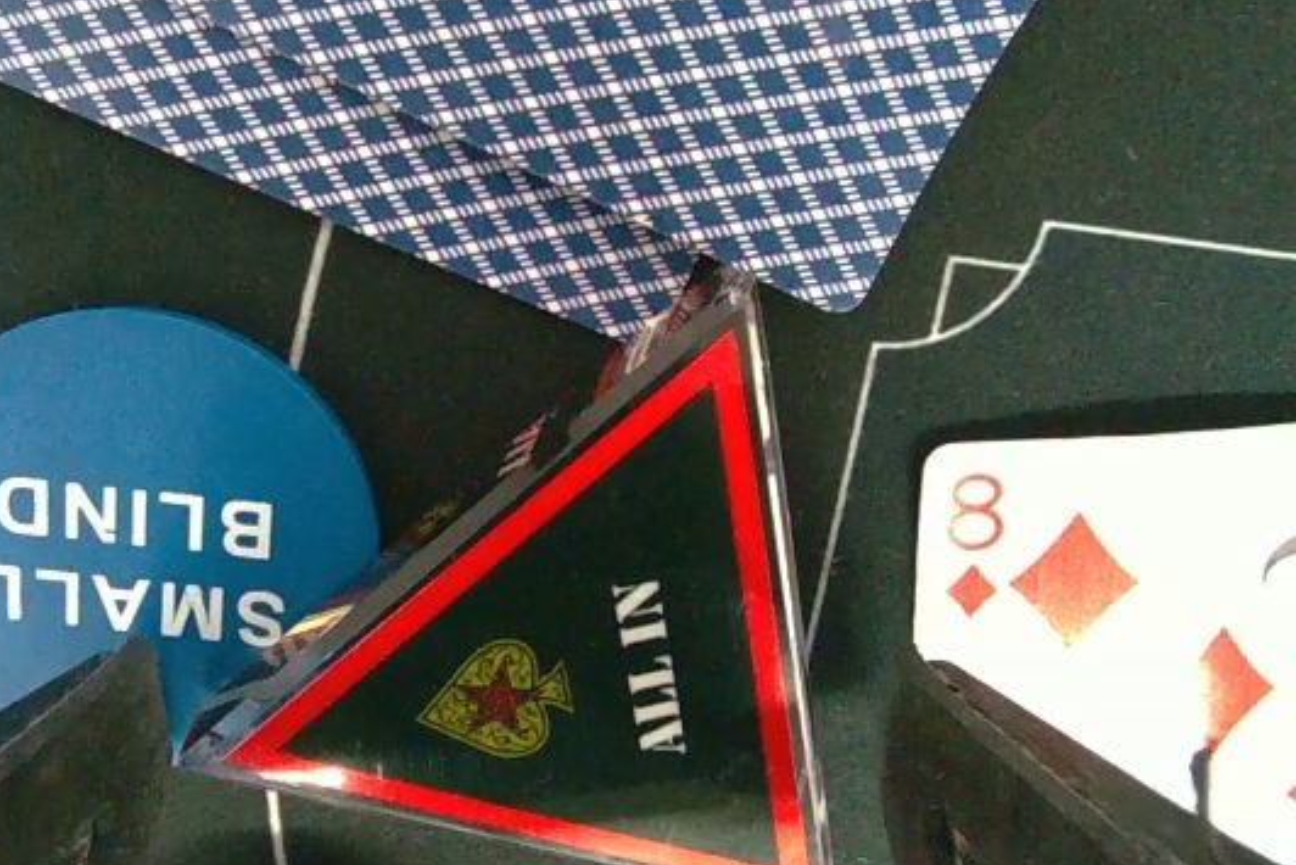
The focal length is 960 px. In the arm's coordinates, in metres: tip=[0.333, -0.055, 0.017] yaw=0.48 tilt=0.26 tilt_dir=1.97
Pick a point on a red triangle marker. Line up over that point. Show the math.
Red triangle marker: pixel (566, 639)
Where the gripper would land: (525, 707)
Gap right in the picture ≈ 0.003 m
Gap up in the picture ≈ 0.011 m
Picture right, in the arm's axes = (cos(yaw), sin(yaw)) = (cos(0.48), sin(0.48)) = (0.887, 0.462)
Picture up, in the arm's axes = (-sin(yaw), cos(yaw)) = (-0.462, 0.887)
Move = gap right · picture right + gap up · picture up = 0.003 · (0.887, 0.462) + 0.011 · (-0.462, 0.887) = (-0.002, 0.011) m
Goal = tip + move = (0.333, -0.055) + (-0.002, 0.011) = (0.331, -0.044) m
Length of the move = √((-0.002)² + 0.011²) = 0.011 m
Lined up before moving (within 0.02 m)? 0.011 < 0.02, so yes
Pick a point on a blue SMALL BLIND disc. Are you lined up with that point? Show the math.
Blue SMALL BLIND disc: pixel (103, 495)
Where the gripper would land: (525, 707)
Gap right in the picture ≈ -0.042 m
Gap up in the picture ≈ 0.022 m
Picture right, in the arm's axes = (cos(yaw), sin(yaw)) = (cos(0.48), sin(0.48)) = (0.887, 0.462)
Picture up, in the arm's axes = (-sin(yaw), cos(yaw)) = (-0.462, 0.887)
Move = gap right · picture right + gap up · picture up = -0.042 · (0.887, 0.462) + 0.022 · (-0.462, 0.887) = (-0.047, 0.000) m
Goal = tip + move = (0.333, -0.055) + (-0.047, 0.000) = (0.286, -0.055) m
Length of the move = √((-0.047)² + 0.000²) = 0.047 m
Lined up (within 0.02 m)? 0.047 ≥ 0.02, so no
